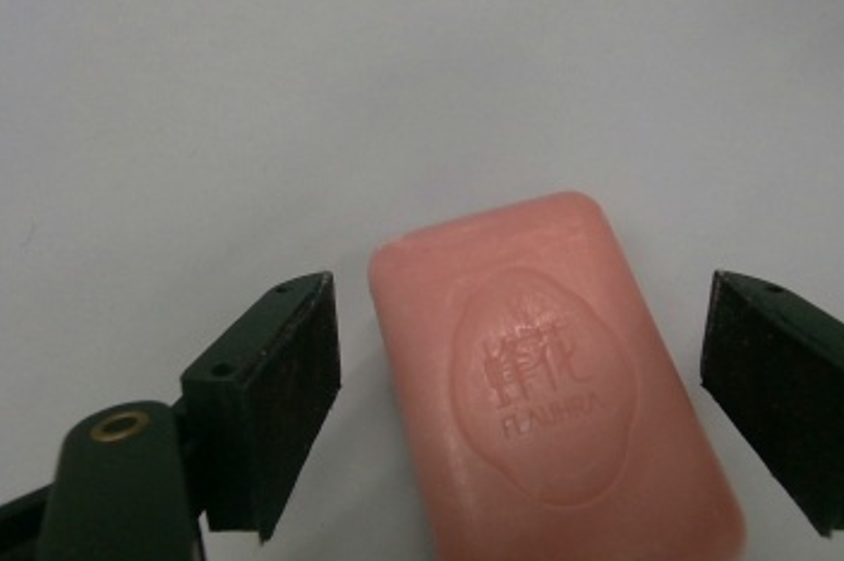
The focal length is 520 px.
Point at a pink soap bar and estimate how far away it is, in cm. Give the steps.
Pixel: (567, 471)
Edges: (409, 434), (675, 369)
Size in pixels = √((675 − 409)² + (434 − 369)²) = 274 px
Physical size ≈ 4.9 cm
Distance = focal length × physical size / size in pixels = 520 × 4.9 / 274 = 9.3 cm
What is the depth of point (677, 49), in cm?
16.0
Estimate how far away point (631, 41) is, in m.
0.16
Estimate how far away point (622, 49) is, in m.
0.16
